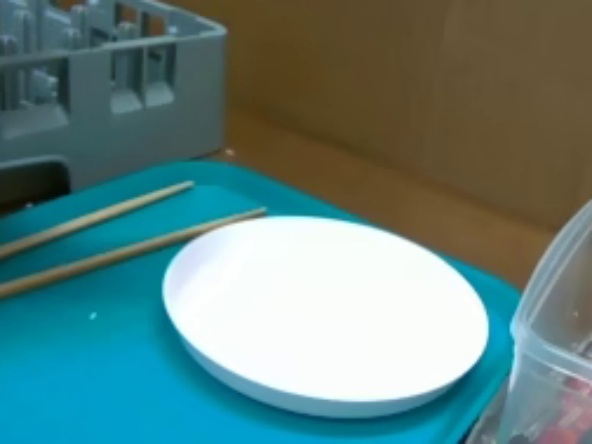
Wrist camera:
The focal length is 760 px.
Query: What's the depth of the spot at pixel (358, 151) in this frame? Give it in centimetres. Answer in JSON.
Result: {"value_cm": 71.9}
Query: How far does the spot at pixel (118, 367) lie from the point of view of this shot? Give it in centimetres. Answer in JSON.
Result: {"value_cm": 40.3}
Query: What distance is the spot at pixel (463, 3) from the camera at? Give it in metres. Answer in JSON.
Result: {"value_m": 0.611}
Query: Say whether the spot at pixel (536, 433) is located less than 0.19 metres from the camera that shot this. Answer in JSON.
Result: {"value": false}
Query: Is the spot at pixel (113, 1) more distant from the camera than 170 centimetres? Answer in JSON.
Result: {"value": false}
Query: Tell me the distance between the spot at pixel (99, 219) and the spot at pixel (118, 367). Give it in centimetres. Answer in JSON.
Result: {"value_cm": 14.9}
